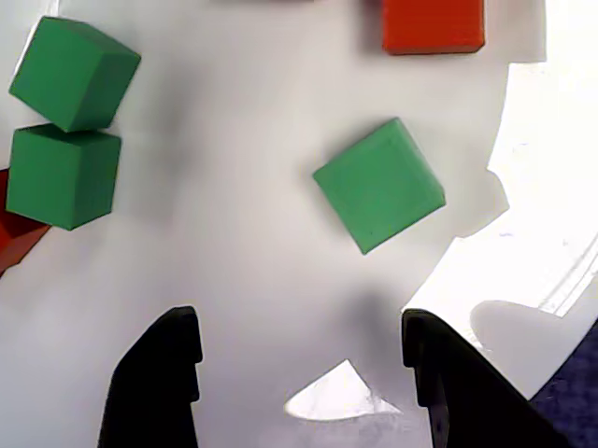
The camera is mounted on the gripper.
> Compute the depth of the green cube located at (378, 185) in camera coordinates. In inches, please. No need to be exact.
Roughly 5in from the viewpoint.
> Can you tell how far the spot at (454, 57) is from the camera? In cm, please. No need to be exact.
Approximately 12cm.
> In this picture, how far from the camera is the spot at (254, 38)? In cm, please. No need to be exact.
Roughly 13cm from the viewpoint.
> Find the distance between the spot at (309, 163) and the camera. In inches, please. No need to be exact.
Close to 5in.
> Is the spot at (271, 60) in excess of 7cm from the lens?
Yes
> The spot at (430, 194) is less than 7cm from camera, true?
No
